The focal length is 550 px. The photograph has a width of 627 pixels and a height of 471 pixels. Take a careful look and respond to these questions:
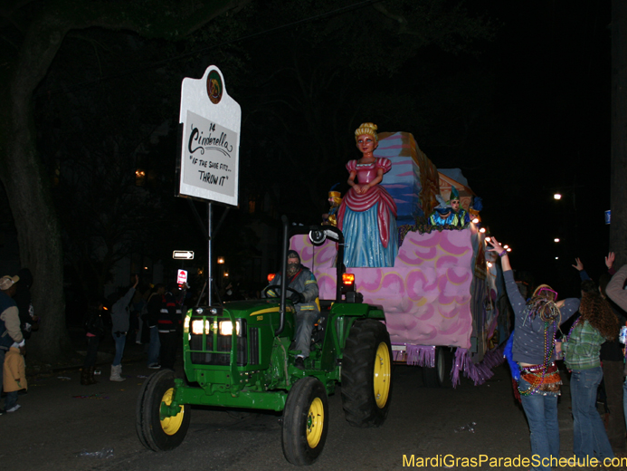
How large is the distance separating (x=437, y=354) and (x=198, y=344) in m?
4.90

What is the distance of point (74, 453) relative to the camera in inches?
214

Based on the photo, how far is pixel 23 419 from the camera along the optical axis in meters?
6.81

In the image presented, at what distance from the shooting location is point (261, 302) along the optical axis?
5801 millimetres

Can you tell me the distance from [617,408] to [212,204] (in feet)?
15.2

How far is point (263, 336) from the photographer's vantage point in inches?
210

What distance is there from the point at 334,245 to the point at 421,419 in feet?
10.9

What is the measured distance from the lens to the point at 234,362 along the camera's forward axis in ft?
16.7

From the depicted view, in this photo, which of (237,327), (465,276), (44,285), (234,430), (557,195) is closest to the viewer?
(237,327)

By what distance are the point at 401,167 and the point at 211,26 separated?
6156 millimetres

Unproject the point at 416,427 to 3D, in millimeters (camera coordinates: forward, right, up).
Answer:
(6588, 1233, -2287)

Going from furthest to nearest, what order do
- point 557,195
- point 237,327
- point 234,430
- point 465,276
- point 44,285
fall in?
point 557,195 > point 44,285 > point 465,276 > point 234,430 > point 237,327

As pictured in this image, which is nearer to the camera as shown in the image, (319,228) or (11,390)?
(319,228)

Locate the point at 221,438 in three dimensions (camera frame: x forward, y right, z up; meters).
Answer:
(5.94, -0.98, -2.17)

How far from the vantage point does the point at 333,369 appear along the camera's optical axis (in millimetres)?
6463

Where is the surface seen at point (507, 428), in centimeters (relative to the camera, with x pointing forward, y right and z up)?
(650, 229, -229)

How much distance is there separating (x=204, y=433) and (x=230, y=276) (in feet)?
73.1

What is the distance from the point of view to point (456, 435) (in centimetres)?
621

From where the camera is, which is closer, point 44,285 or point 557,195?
point 44,285

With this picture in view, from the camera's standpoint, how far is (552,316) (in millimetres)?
4649

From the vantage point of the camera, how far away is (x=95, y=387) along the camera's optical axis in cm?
912

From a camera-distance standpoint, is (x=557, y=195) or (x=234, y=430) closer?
(x=234, y=430)

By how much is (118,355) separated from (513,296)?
291 inches
